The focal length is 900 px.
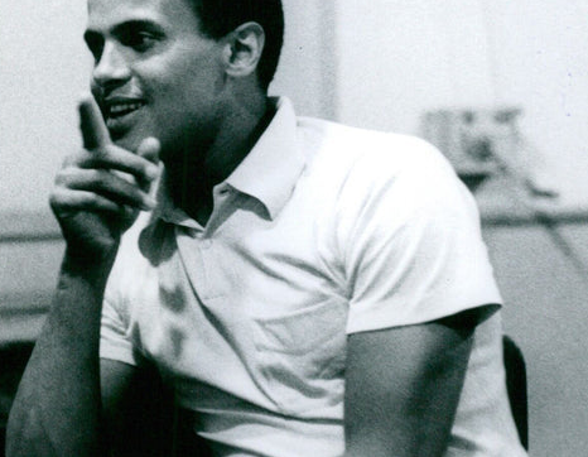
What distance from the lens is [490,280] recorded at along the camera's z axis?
941 millimetres

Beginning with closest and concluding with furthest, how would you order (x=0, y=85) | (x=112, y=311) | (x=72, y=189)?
1. (x=72, y=189)
2. (x=112, y=311)
3. (x=0, y=85)

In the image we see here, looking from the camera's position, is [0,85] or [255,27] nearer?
[255,27]

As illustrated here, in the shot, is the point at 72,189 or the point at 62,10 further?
the point at 62,10

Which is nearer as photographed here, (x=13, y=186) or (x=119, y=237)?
(x=119, y=237)

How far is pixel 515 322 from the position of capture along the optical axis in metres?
1.54

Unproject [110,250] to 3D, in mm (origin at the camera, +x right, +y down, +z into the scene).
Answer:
(-207, 25, 1012)

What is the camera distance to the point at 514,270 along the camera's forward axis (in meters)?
1.59

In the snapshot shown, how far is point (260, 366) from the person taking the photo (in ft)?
3.39

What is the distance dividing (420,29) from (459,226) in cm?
56

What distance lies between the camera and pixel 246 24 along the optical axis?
109cm

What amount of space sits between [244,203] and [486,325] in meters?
0.31

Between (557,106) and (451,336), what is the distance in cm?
78

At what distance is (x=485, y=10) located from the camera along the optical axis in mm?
1462

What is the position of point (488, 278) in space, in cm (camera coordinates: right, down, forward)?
(20, 5, 94)

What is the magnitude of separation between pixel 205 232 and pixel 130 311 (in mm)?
144

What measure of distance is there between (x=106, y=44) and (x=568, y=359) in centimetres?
101

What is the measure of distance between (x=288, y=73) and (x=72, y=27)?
38cm

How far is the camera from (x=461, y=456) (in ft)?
3.33

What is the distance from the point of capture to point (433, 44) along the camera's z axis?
1443mm

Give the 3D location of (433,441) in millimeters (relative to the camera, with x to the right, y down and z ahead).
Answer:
(139, 213, 918)

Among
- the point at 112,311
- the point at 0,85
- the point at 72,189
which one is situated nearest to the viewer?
the point at 72,189

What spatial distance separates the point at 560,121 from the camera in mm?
1579
